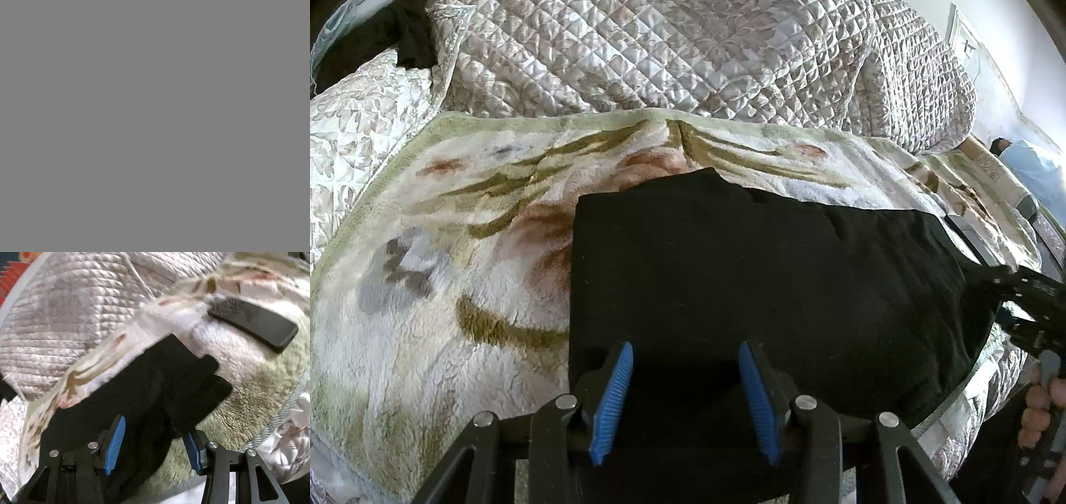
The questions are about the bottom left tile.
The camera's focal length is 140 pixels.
| distance from point x=37, y=424 to the dark flat phone located at x=254, y=321 | 66.8cm |
| distance from point x=46, y=393 to point x=207, y=467 | 68.9cm |
| distance from point x=170, y=324 to point x=106, y=457 | 26.5cm |
| distance from point x=33, y=386 to point x=109, y=327 | 47.1cm |
| far object point x=106, y=457 vs the dark flat phone located at x=254, y=321 | the dark flat phone located at x=254, y=321 |
| closest to lens, point x=109, y=327 or point x=207, y=467 | point x=207, y=467 |
